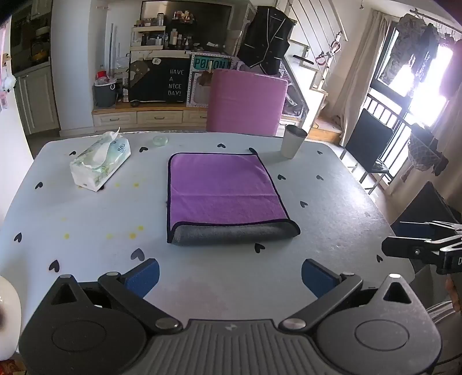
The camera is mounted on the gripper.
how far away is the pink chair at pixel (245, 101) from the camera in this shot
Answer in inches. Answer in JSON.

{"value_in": 73.6}

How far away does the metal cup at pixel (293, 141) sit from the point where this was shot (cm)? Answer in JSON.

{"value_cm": 68.6}

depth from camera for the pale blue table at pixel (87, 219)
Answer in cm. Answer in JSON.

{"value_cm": 41.9}

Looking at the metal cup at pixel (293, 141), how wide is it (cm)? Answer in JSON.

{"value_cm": 6.8}

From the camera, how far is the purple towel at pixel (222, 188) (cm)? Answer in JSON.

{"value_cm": 56.7}

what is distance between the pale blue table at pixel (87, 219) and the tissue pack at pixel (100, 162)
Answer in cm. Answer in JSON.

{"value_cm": 15.1}

